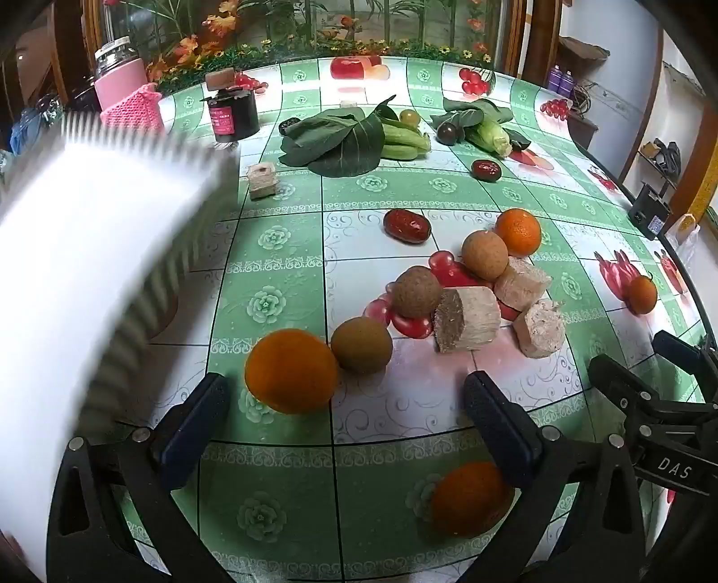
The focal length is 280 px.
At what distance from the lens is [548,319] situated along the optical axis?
0.362ft

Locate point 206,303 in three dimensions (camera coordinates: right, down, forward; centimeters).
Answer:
(-7.6, 0.5, 13.7)

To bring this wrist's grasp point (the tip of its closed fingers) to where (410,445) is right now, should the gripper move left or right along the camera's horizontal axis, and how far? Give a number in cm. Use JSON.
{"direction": "right", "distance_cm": 2.6}

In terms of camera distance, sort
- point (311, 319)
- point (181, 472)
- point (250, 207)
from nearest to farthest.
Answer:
point (181, 472)
point (311, 319)
point (250, 207)

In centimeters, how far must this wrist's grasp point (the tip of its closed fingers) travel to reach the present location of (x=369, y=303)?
3.3

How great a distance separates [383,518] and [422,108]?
45.3 cm

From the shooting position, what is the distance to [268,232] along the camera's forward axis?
0.551 feet

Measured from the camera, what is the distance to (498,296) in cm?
13.6

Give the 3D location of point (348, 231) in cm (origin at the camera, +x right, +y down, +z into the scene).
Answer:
(0.2, -3.9, 16.7)

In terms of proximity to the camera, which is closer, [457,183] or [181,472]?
[181,472]

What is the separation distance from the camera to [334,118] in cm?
21.6

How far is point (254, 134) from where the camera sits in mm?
278

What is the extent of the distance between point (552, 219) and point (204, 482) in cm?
29.9

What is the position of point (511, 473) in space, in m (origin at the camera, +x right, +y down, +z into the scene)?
(0.051, 0.055, 0.060)

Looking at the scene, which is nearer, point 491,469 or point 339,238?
point 491,469

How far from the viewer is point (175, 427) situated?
0.224 feet

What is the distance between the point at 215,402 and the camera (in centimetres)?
9.4

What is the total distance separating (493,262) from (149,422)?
0.190m

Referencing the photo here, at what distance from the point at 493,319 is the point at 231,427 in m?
0.118

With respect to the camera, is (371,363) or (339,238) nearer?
(371,363)

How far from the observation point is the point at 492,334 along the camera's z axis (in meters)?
0.103

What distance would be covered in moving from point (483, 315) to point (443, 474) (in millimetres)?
67

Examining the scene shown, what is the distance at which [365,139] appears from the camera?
0.664 ft

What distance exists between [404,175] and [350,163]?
1.79 inches

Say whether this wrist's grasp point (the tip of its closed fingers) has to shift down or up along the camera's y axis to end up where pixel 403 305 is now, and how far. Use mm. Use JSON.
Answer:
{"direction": "up", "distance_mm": 30}

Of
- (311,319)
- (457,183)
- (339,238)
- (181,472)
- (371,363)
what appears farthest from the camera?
(457,183)

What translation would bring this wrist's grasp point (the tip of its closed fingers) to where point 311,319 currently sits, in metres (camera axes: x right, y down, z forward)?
(-0.016, -0.023, 0.001)
